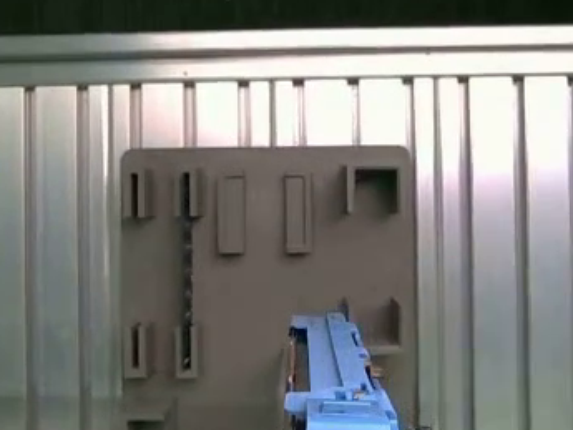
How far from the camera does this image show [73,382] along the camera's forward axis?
0.48m

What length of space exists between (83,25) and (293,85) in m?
0.97

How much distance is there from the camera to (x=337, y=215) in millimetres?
464

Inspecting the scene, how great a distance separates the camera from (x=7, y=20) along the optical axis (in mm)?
1316

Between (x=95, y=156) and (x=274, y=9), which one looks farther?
(x=274, y=9)

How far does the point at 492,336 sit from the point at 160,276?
24.2cm

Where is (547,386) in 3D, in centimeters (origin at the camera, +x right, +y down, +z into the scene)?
(18.7, 12.3, 47.0)

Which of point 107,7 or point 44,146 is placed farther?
point 107,7

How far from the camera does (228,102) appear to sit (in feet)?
1.56

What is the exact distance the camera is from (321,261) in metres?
0.47

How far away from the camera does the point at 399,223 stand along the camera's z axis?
46.6cm

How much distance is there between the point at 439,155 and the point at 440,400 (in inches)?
6.96

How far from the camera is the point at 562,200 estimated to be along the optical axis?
1.537 ft

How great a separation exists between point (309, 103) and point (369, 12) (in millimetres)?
878

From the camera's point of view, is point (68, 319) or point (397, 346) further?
point (68, 319)

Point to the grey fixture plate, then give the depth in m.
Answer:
[266,274], 0.467 m

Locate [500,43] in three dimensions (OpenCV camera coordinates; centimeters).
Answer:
(15.5, -12.4, 46.8)

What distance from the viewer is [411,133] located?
0.47 m
